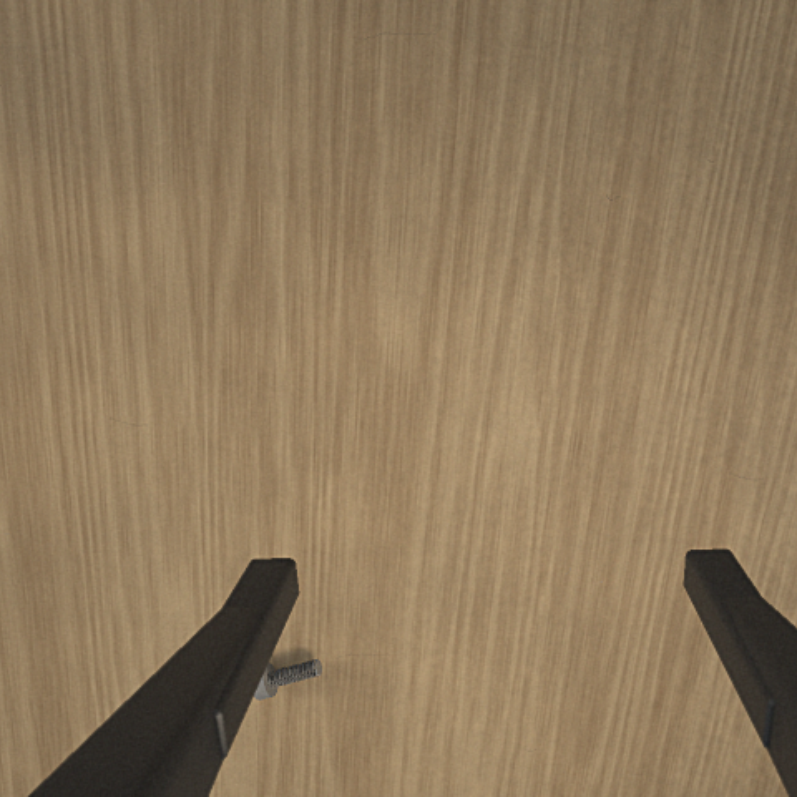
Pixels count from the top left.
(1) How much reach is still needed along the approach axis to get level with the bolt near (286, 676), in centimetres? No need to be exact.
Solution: 14
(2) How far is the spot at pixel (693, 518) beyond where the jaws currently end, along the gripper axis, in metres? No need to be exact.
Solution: 0.16
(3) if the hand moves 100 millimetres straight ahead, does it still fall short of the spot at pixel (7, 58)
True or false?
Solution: true
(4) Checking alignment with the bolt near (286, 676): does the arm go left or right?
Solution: left
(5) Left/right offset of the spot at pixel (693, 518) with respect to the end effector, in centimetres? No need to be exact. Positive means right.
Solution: +9
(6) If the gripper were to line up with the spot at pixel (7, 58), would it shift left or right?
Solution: left
